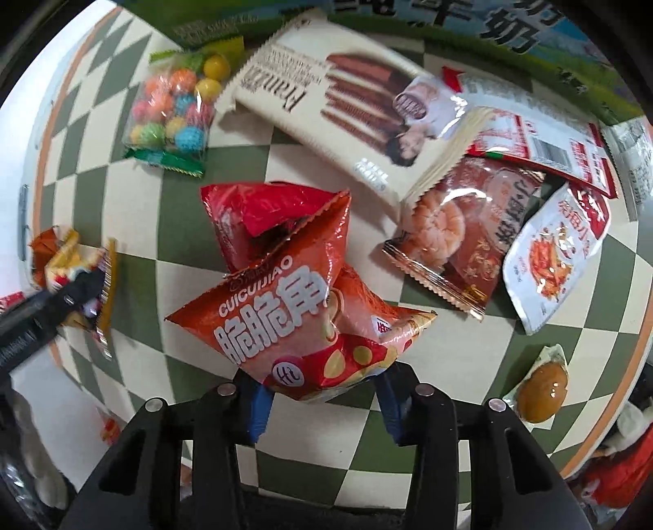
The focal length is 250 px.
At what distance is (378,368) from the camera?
3.15 inches

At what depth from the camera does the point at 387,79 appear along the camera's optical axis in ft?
0.277

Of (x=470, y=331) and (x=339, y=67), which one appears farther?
(x=470, y=331)

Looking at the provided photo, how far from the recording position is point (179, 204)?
0.129 meters

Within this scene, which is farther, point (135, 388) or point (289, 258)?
point (135, 388)

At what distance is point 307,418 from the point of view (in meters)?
0.150

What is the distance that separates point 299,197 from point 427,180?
0.173 ft

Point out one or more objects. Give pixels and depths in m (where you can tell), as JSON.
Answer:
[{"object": "candy-ball bag", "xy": [176, 114]}, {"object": "red bag", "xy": [253, 212], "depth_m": 0.077}, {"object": "yellow bag", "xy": [61, 265]}]

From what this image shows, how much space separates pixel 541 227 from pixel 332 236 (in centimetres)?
12.2

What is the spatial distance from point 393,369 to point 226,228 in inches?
3.16

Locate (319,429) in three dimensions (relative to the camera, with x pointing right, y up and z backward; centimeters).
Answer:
(-0.8, -11.1, -15.1)

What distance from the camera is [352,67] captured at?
8.4 cm

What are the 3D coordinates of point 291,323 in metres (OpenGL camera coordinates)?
(-0.012, -0.015, -0.070)

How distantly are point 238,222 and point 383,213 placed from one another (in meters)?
0.070

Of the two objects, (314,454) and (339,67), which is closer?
(339,67)

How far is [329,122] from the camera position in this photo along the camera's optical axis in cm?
9.2

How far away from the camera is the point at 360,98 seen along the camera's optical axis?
8.8 cm

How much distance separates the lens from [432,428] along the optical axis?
0.186 feet
